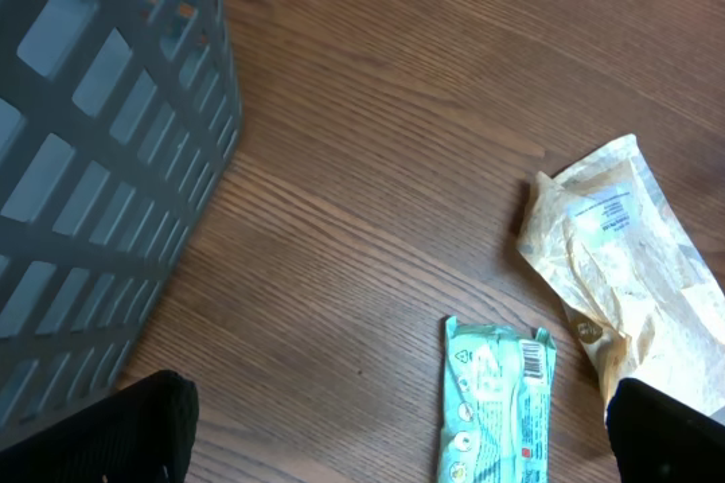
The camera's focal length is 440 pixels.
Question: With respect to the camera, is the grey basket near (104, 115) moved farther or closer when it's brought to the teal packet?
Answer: Farther

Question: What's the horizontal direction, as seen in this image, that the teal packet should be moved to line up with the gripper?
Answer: Left

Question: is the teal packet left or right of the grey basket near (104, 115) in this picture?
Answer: Right

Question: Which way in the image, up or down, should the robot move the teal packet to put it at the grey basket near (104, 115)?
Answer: Up

